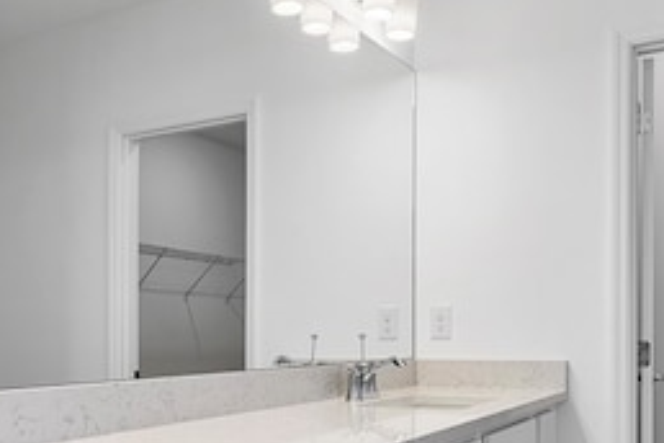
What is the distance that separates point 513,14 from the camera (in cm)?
269

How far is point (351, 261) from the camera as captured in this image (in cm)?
245

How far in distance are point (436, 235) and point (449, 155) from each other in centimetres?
27

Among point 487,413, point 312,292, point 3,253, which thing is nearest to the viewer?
point 3,253

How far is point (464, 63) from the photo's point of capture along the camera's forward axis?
9.03 feet

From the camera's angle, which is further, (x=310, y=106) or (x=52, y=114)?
(x=310, y=106)

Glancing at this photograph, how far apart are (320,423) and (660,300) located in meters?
2.08

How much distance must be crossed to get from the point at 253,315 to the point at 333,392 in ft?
1.35

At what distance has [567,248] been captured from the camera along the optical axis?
8.13 feet

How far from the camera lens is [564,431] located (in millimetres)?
2407

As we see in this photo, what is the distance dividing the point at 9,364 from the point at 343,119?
1.40m

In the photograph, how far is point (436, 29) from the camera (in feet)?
9.29

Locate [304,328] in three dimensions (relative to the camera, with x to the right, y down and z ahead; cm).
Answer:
(-7, 31, 224)

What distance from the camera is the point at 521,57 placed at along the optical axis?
2.65 meters

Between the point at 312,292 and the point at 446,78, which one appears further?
the point at 446,78

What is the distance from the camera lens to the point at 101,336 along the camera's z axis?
1541mm

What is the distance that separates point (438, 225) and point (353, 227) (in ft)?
1.24

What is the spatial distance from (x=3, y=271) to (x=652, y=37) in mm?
1975

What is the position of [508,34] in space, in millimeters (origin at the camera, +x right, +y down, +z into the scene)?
(576, -590, 2689)

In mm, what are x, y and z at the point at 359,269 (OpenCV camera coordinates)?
(86, 156, 2477)

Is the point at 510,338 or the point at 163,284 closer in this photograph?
the point at 163,284

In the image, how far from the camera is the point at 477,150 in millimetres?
2683

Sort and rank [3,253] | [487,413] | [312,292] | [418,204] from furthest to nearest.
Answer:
[418,204] > [312,292] > [487,413] > [3,253]
